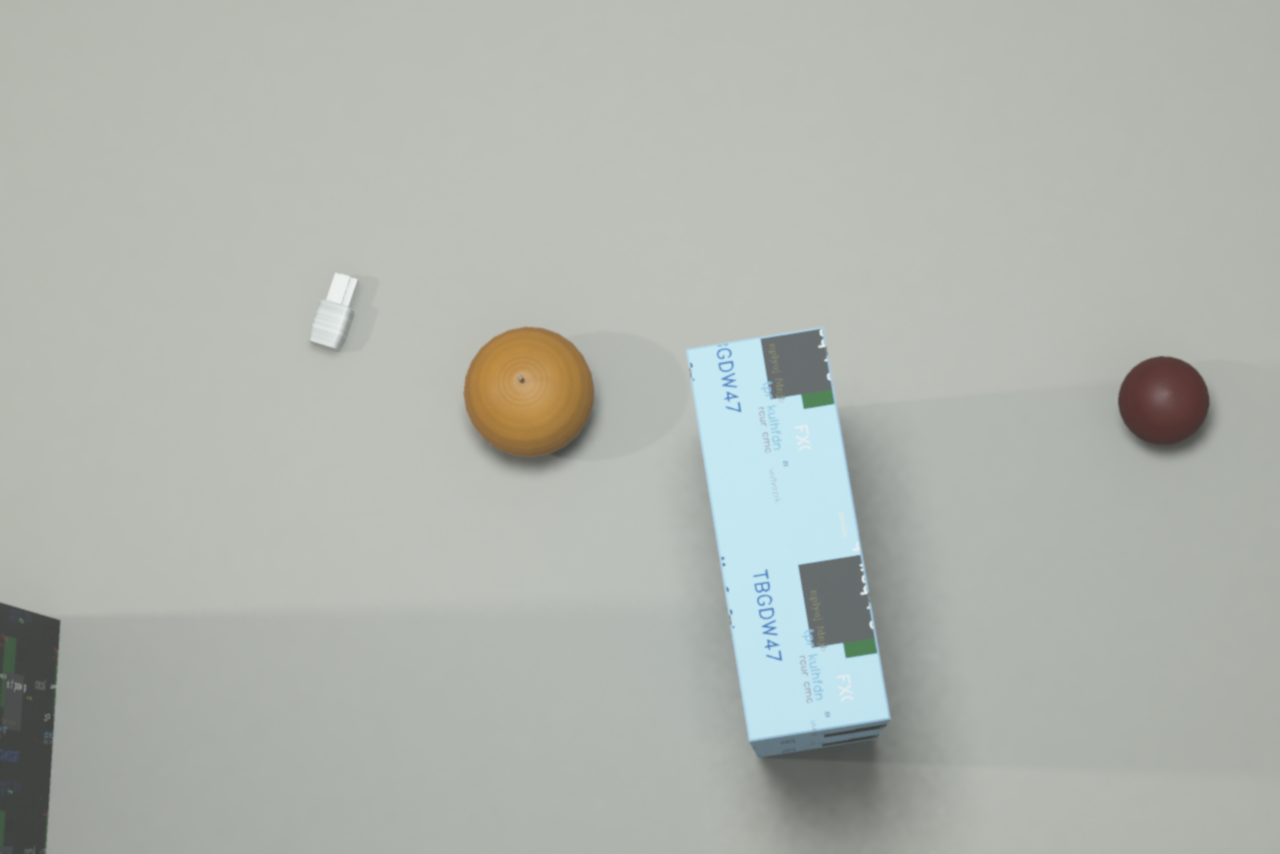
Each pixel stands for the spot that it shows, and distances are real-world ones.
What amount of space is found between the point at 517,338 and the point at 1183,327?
326 mm

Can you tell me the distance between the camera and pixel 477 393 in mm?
1166

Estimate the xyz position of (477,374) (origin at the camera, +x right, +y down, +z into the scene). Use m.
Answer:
(-0.078, -0.025, 1.168)

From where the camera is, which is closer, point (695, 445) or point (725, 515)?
point (725, 515)

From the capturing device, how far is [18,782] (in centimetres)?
114.9

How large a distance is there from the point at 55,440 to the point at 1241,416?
58.7 centimetres

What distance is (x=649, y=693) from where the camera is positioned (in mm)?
1187

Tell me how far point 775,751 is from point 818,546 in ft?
0.563

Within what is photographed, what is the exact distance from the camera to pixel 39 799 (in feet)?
3.875

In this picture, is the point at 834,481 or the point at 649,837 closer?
the point at 834,481

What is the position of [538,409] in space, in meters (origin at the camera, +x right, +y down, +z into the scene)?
(-0.048, -0.008, 1.157)

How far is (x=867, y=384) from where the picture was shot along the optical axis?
3.954 feet

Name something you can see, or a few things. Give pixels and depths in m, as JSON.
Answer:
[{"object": "box", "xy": [788, 543], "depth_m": 0.997}, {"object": "plug", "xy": [334, 314], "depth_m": 1.214}]

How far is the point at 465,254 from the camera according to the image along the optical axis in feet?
4.034

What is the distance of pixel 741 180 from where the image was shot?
1.226 m

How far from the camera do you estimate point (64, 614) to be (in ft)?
3.977

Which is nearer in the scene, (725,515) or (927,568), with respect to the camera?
(725,515)

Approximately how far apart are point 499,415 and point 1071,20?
35.3cm
